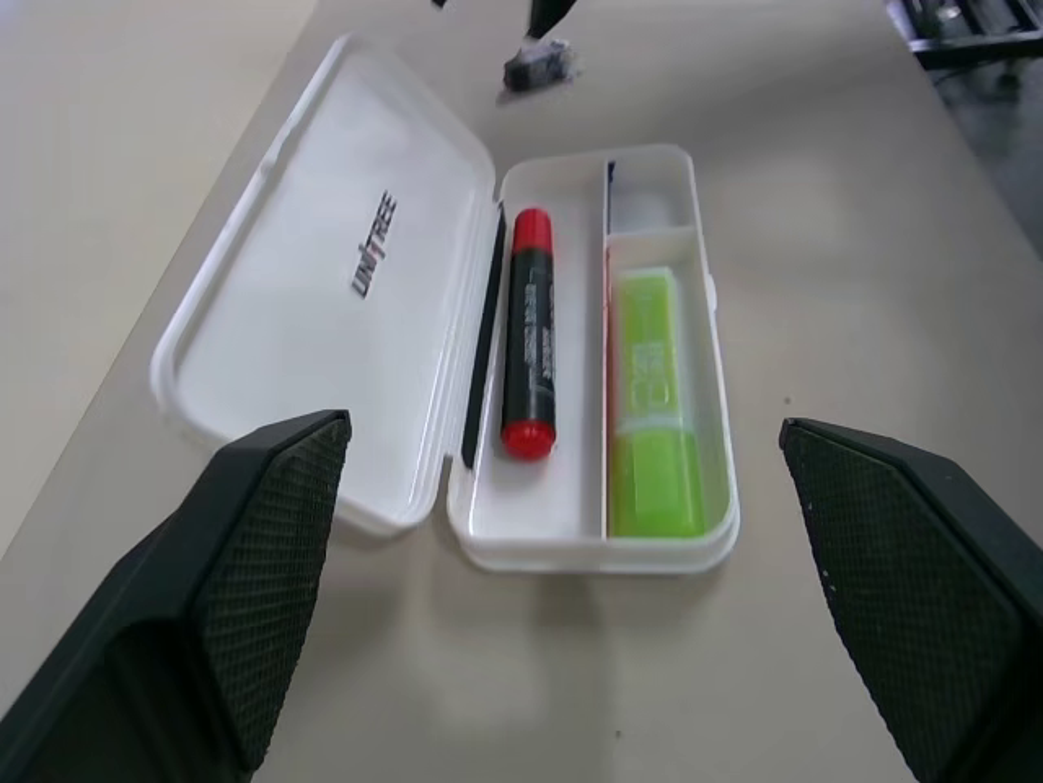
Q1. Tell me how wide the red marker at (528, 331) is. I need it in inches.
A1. 0.7 in

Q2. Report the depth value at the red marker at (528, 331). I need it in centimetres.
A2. 25.1 cm

